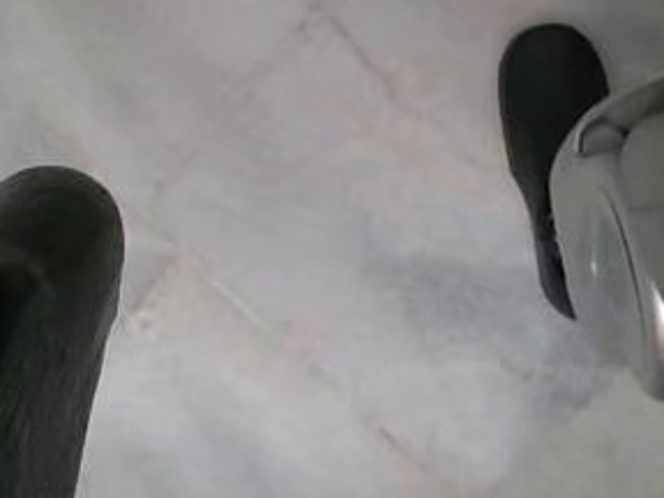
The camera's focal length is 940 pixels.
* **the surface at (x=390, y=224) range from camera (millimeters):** 613
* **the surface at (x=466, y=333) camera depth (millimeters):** 625
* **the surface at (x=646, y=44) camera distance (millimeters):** 562
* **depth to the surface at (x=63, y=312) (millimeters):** 81
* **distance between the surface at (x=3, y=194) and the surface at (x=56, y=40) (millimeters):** 554
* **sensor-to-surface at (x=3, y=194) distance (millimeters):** 92
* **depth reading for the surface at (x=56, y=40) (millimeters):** 608
